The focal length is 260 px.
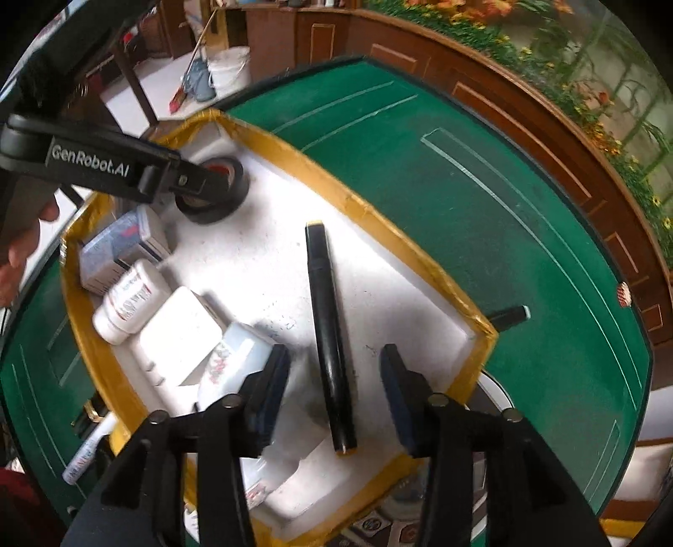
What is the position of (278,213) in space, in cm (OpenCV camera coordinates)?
(-4.1, -5.0, 17.8)

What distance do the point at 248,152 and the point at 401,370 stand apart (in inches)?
7.84

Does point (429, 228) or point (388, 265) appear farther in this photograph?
point (429, 228)

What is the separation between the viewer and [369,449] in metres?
0.129

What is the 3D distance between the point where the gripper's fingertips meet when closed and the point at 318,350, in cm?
1.5

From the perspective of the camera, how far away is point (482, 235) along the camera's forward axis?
0.677 feet

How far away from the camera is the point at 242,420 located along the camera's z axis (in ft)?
0.225

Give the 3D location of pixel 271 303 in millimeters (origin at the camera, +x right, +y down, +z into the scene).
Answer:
(-40, 13, 159)

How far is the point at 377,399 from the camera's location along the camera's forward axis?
0.458 ft

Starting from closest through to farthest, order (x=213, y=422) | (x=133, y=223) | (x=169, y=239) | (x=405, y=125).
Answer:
(x=213, y=422) → (x=133, y=223) → (x=169, y=239) → (x=405, y=125)

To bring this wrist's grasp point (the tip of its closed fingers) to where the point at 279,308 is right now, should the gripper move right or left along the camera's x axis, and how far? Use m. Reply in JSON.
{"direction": "left", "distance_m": 0.036}

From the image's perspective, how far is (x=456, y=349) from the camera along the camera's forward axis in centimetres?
14.3

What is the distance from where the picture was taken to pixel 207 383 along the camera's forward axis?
112mm

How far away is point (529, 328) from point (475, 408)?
0.295ft

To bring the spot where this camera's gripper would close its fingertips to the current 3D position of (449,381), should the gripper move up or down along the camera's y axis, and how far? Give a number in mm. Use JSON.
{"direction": "down", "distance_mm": 20}

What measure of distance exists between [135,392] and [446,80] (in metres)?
1.176

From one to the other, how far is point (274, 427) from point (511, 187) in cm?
32.4

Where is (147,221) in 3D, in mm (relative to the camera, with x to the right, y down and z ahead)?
(-132, -43, 142)

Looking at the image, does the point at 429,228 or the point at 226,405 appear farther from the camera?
the point at 429,228

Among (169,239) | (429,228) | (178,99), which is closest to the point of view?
(169,239)

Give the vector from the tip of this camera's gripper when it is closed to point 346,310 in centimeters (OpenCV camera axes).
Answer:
(0.6, -2.0, 2.7)

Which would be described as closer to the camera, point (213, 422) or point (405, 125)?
point (213, 422)

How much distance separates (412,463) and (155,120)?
1.014 m

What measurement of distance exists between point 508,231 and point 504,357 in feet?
0.409

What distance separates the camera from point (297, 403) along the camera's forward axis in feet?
0.456

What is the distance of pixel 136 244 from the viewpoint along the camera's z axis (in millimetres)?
135

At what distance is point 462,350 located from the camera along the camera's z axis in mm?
140
